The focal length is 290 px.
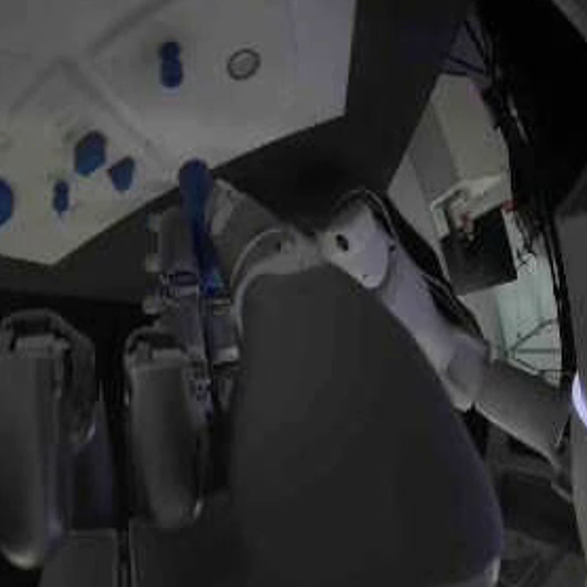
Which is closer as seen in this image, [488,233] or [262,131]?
[262,131]

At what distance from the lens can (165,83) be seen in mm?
134

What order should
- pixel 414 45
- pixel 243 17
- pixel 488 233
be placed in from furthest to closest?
pixel 488 233
pixel 414 45
pixel 243 17

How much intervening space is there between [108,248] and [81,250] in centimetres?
3.7

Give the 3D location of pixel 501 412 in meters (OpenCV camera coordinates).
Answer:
(0.329, 0.144, 0.368)

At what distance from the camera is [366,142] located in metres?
0.337

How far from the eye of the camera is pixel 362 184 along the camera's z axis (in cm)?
45.5

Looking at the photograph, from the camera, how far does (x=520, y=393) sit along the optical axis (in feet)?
1.152

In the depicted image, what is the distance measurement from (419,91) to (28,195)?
1.256 ft

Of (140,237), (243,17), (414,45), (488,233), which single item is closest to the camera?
(243,17)

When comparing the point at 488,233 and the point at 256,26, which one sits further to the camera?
the point at 488,233

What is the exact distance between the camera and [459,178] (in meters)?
1.297

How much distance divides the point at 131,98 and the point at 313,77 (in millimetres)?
137

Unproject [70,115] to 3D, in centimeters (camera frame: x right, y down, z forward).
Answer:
(-14.2, -9.5, 13.8)

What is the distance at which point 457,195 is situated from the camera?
4.758ft

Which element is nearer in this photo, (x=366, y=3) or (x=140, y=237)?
(x=366, y=3)

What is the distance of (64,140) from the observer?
150 mm

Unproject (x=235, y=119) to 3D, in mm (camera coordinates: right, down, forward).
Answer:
(-47, -117, 220)

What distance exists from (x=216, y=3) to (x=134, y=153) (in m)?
0.123

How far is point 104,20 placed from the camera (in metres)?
0.102

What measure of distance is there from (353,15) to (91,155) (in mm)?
195

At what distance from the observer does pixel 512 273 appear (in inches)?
49.54

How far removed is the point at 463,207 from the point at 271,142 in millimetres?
1587
